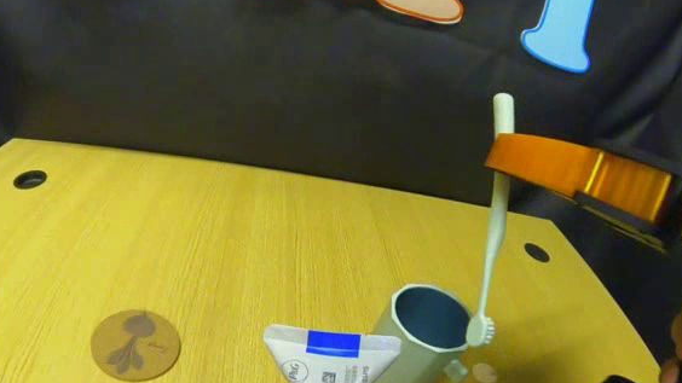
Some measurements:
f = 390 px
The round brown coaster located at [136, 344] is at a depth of 28.6cm.
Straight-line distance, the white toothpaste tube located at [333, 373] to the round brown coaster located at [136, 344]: 26.1cm.
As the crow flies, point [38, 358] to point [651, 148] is 112.3cm.
